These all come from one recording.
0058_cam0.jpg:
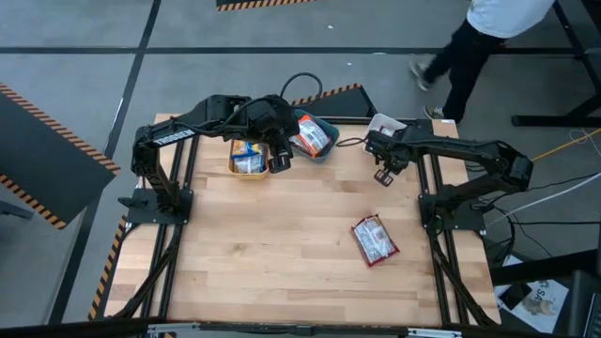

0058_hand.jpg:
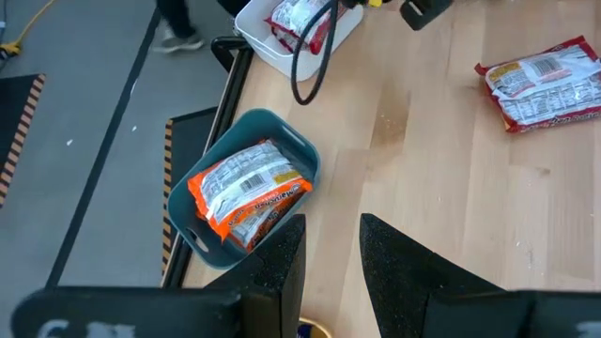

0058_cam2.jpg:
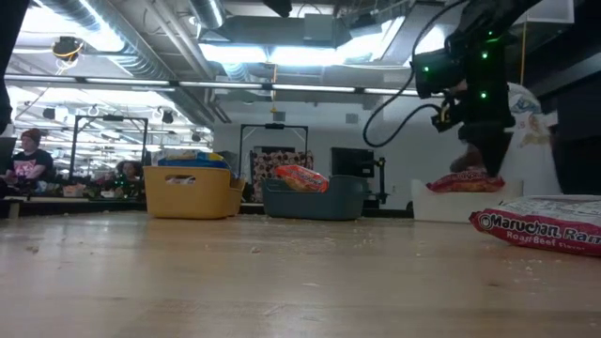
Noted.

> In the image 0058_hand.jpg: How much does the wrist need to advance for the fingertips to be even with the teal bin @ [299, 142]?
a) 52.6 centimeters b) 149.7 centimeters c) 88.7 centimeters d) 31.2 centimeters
d
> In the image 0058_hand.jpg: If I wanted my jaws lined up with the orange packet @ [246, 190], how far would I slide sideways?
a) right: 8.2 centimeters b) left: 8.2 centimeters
b
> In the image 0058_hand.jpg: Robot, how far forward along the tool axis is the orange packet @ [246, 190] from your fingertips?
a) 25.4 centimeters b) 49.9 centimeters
a
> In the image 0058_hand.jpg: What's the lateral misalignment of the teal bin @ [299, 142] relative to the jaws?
left: 1.6 centimeters
